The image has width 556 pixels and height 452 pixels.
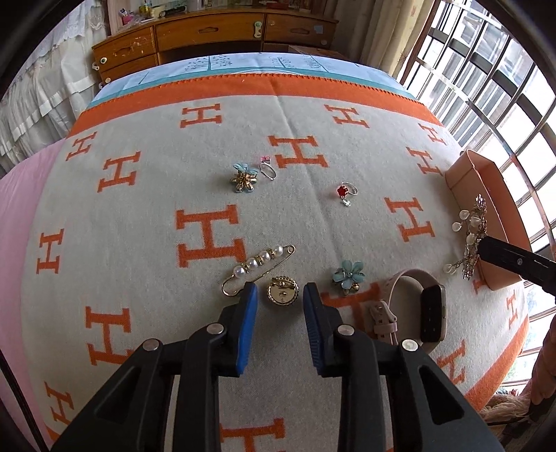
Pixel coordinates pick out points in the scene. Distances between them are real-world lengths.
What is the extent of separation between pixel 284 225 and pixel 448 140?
0.362 m

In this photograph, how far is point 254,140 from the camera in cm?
18.6

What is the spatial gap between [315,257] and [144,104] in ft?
0.949

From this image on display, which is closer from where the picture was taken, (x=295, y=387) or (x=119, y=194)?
(x=295, y=387)

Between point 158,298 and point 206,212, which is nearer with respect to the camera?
point 158,298

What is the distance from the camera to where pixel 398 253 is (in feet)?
0.499

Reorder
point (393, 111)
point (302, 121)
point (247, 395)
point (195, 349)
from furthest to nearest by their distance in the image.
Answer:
1. point (393, 111)
2. point (302, 121)
3. point (247, 395)
4. point (195, 349)

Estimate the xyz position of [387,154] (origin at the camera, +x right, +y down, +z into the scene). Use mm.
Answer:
(124, -91, 204)

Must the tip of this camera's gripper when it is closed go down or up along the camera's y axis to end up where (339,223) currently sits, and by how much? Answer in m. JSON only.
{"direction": "up", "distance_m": 0.044}

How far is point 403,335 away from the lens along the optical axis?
124mm

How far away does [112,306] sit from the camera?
0.111 m

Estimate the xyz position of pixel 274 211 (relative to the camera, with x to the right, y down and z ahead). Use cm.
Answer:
(-0.2, -1.7, 15.4)

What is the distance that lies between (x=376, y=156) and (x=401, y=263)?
0.117 metres

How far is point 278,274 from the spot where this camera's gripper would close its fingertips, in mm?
11

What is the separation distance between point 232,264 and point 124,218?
9.8 cm

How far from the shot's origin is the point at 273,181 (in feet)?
0.546

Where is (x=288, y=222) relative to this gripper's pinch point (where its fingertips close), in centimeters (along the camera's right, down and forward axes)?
(0.8, -4.4, 2.1)

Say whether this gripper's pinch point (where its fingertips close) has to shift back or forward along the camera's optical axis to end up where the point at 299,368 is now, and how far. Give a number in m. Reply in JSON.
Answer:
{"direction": "back", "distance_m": 0.019}

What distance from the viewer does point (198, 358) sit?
0.061 metres

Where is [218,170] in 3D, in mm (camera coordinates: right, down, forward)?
(-48, -54, 166)

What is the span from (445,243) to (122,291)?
0.279 meters

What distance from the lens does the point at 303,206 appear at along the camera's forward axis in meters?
0.159

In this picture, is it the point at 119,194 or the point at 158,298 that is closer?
the point at 158,298

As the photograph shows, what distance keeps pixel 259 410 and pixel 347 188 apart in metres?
0.170

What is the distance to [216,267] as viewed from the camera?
133mm

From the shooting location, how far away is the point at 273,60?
0.297 meters

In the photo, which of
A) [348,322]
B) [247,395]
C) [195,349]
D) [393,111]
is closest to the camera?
[195,349]
